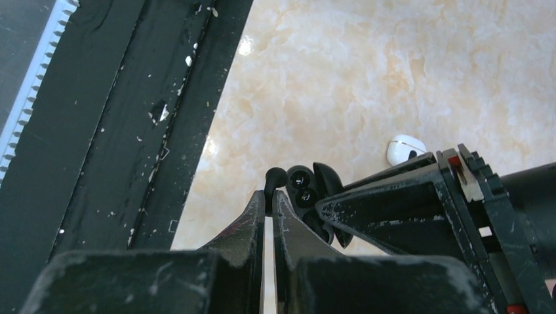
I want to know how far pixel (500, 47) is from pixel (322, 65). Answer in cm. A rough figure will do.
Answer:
Roughly 33cm in a straight line.
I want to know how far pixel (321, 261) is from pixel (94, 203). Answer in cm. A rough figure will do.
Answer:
Roughly 30cm in a straight line.
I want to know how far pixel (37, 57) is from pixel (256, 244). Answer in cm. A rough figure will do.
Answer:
Roughly 30cm in a straight line.
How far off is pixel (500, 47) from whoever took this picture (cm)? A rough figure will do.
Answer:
That's 45cm.
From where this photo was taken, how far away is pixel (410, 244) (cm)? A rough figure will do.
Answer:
Its depth is about 17cm.
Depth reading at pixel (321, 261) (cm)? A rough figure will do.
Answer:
3cm.
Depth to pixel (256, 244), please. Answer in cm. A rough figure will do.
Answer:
I'd say 8cm.
